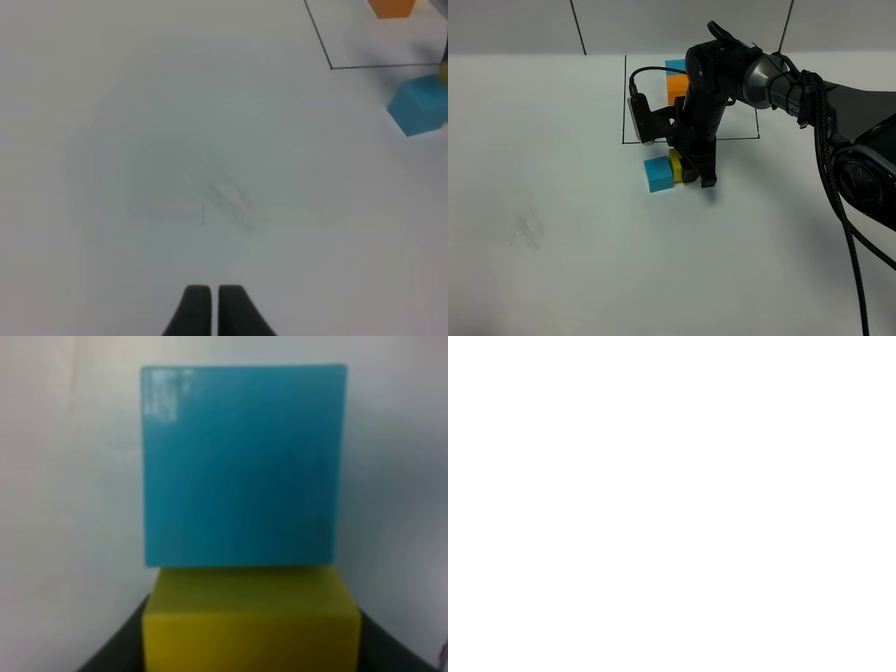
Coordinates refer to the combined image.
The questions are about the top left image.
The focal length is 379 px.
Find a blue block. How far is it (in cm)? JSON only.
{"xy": [420, 106], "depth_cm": 39.2}
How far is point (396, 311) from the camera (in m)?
0.316
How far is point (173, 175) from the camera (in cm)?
38.9
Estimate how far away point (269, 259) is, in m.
0.340
